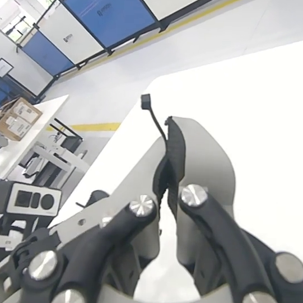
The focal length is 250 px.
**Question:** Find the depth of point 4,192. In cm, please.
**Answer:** Roughly 27.7 cm.

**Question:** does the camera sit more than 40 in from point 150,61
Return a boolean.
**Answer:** True

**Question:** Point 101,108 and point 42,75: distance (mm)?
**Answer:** roughly 2213 mm

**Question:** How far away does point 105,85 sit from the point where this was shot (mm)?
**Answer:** I'd say 3004 mm.

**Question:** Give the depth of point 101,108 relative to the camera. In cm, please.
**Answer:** Looks like 266.7 cm.

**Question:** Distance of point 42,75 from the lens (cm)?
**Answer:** Approximately 429.8 cm.

